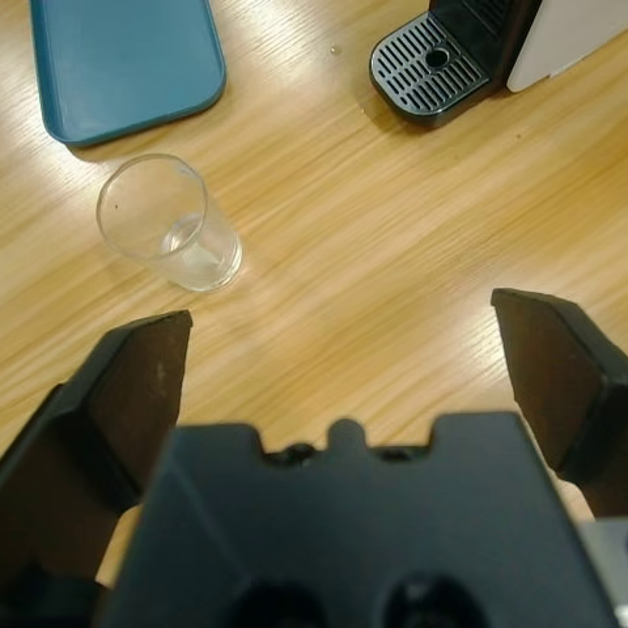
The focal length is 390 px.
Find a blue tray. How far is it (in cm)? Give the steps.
Position in the image: (123, 66)
Edges: (38, 74), (222, 59)
Size in pixels = sqrt((222 - 38)^2 + (74 - 59)^2) = 185 px
Real size: about 17.5 cm
Depth = focal length * real size / size in pixels = 390 * 17.5 / 185 = 36.9 cm
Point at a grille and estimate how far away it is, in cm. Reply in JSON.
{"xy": [423, 85], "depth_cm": 31.3}
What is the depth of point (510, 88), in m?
0.32
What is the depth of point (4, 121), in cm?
35.5
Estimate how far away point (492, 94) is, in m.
0.33
